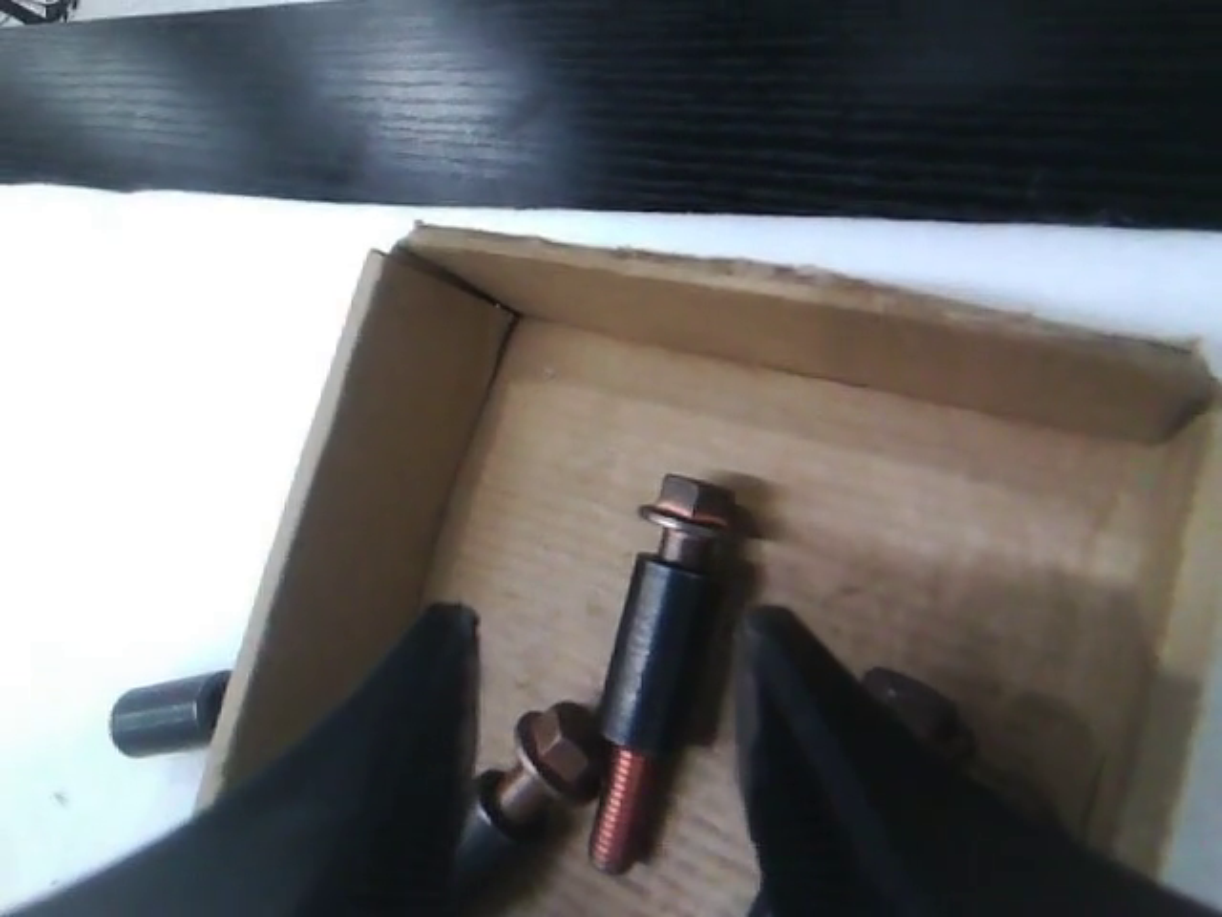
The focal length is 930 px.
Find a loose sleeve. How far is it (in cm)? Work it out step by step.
Location: (168, 713)
Endpoints: (166, 683), (180, 751)
Apparent span = sqrt((180 - 166)^2 + (751 - 683)^2) = 69 px
Physical span ≈ 1.7 cm
Depth = focal length * physical span / apparent span = 930 * 1.7 / 69 = 22.9 cm
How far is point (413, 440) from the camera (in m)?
0.21
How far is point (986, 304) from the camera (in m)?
0.18
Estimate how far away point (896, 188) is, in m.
0.19
